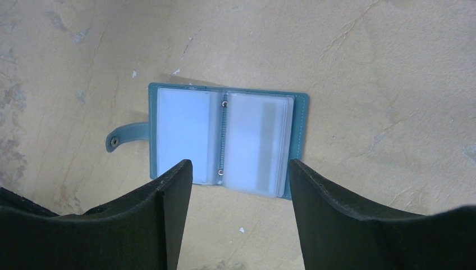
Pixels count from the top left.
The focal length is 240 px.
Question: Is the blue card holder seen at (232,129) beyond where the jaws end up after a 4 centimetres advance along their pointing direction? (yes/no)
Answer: yes

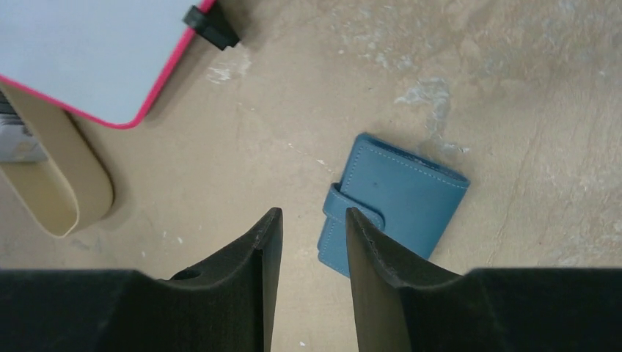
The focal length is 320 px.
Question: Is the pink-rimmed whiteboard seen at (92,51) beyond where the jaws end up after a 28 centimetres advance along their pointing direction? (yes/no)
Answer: no

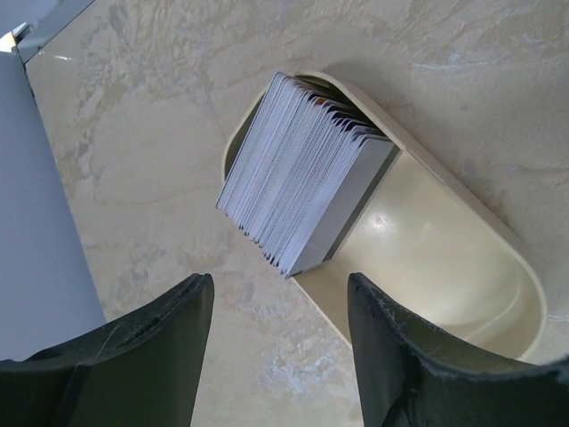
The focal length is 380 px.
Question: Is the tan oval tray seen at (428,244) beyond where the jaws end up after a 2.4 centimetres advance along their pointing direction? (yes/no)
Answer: yes

